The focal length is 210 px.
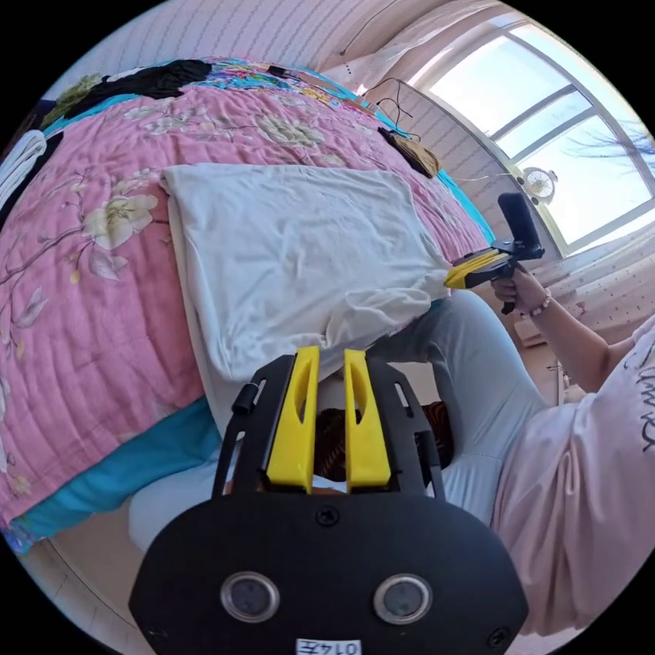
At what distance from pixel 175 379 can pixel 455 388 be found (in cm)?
41.8

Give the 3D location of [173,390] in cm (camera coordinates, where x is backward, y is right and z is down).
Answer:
(-15.5, -13.6, 5.2)

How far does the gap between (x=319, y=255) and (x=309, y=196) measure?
117 millimetres

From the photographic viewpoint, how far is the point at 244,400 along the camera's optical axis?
8.1cm

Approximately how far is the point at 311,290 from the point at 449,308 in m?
0.357

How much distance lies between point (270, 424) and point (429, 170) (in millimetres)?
1018

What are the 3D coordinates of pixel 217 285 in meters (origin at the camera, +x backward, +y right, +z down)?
(-0.189, -0.105, -0.041)

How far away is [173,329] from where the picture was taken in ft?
0.539

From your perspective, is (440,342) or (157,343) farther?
(440,342)

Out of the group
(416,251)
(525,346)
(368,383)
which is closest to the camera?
(368,383)

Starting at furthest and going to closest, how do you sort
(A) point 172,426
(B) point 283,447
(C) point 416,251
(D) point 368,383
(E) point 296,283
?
(C) point 416,251, (E) point 296,283, (A) point 172,426, (D) point 368,383, (B) point 283,447

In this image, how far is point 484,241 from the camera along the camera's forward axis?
70.4 centimetres

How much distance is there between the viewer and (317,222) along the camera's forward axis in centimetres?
28.0

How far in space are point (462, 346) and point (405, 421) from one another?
1.262 feet

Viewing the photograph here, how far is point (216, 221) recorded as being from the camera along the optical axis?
0.693 feet

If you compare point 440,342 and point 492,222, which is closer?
point 440,342

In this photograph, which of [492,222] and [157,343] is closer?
[157,343]

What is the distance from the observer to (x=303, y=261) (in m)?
0.246

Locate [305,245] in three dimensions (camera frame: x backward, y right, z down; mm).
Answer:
(-255, -27, -100)

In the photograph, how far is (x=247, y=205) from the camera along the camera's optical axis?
0.239 m

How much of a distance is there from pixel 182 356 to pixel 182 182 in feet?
0.737

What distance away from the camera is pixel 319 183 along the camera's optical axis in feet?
1.050

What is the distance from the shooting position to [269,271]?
0.221 metres
